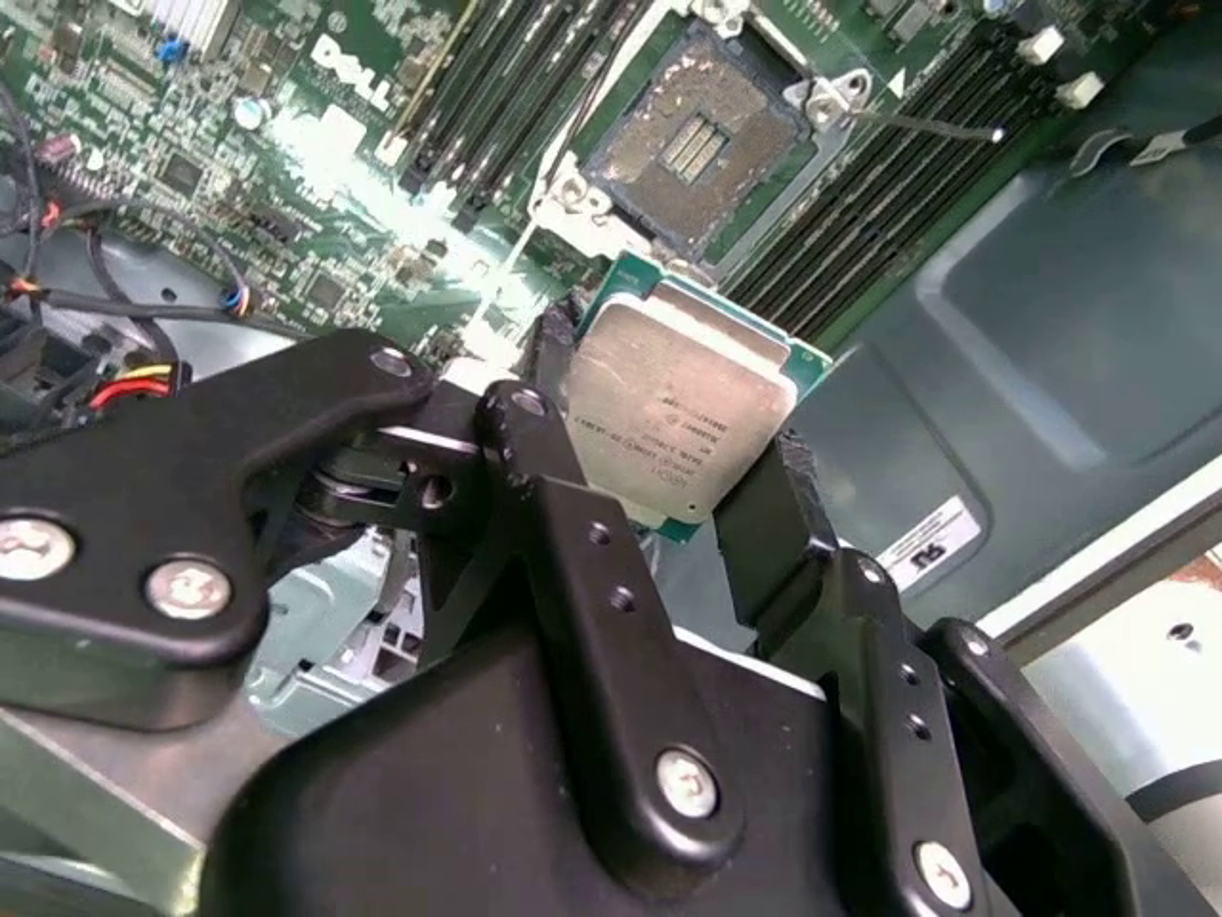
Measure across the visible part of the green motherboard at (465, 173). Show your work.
True span ≈ 32.4 cm
Edge pixels: (52, 173), (1014, 173)
Span in pixels = 1014 - 52 = 962 px
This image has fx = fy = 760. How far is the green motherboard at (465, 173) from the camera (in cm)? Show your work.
Depth = focal length * true span / span in pixels = 760 * 32.4 / 962 = 25.6 cm
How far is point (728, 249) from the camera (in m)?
0.267
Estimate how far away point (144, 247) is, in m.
0.282
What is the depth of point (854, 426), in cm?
25.6
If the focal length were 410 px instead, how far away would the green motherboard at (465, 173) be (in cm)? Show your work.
Depth = focal length * true span / span in pixels = 410 * 32.4 / 962 = 13.8 cm
